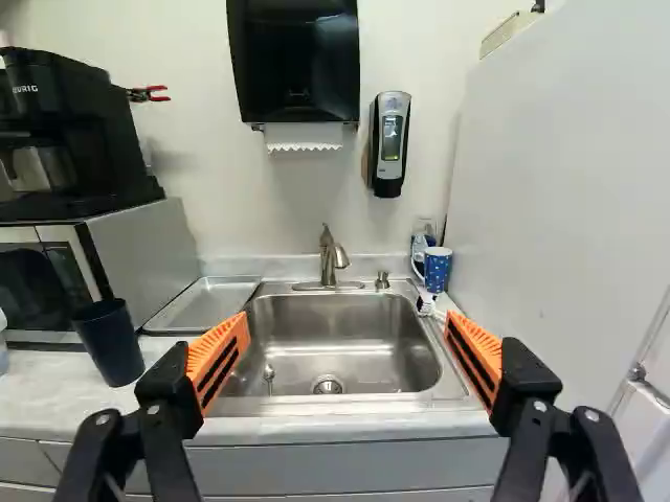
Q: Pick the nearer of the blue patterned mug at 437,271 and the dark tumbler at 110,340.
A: the dark tumbler
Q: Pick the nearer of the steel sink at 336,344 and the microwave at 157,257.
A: the microwave
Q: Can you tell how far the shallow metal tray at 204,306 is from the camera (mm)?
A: 783 millimeters
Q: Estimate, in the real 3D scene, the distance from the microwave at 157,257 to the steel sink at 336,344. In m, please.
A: 0.615 meters
